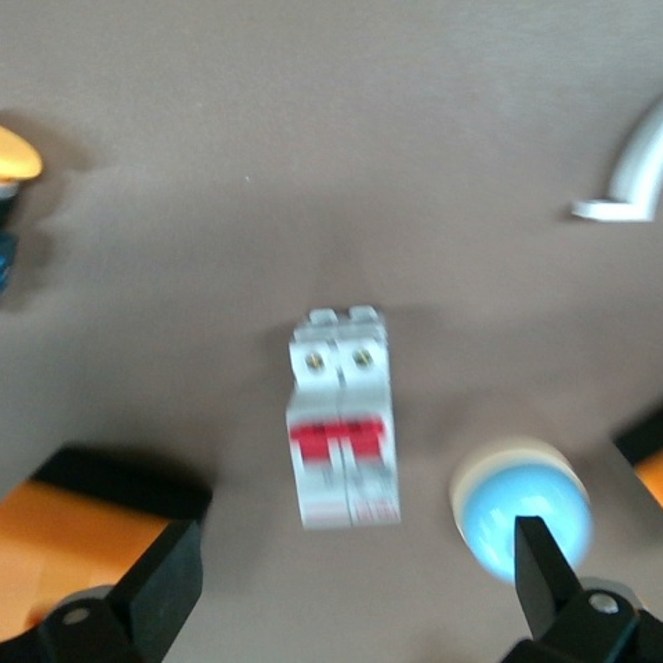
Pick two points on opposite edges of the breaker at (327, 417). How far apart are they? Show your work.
Physical size ≈ 3.7 cm
Opposite edges: (286, 421), (393, 413)
Size in pixels = √((393 - 286)² + (421 - 413)²) = 107 px
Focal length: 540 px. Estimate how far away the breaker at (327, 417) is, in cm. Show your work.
Depth = focal length · physical size / size in pixels = 540 · 3.7 / 107 = 18.7 cm
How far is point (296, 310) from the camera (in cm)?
23.6
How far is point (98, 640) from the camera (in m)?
0.095
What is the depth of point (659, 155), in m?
0.200
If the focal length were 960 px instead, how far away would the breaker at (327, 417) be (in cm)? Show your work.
Depth = focal length · physical size / size in pixels = 960 · 3.7 / 107 = 33.2 cm
